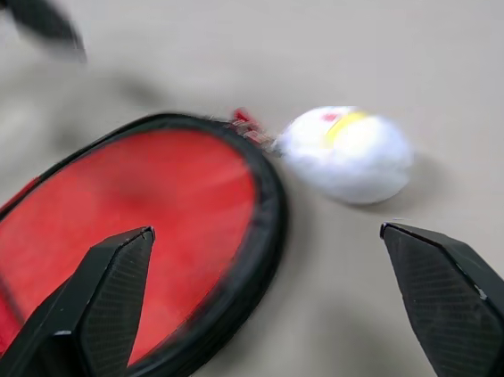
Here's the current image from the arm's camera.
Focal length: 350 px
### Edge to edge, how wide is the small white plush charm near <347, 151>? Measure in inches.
1.7 in

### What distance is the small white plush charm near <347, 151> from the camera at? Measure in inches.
6.4 in

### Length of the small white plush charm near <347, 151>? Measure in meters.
0.066 m

